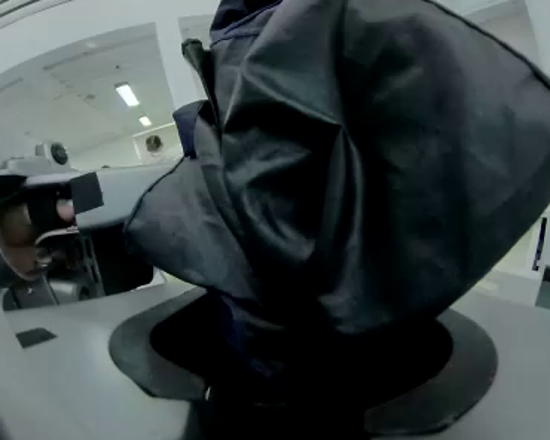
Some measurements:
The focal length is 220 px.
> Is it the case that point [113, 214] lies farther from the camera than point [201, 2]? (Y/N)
N
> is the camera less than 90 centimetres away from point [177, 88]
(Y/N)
N
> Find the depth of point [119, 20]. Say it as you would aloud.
one hundred thirty centimetres
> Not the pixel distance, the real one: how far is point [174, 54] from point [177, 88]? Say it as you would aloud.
thirty-two centimetres
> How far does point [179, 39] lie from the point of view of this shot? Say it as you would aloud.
one hundred fifty-four centimetres
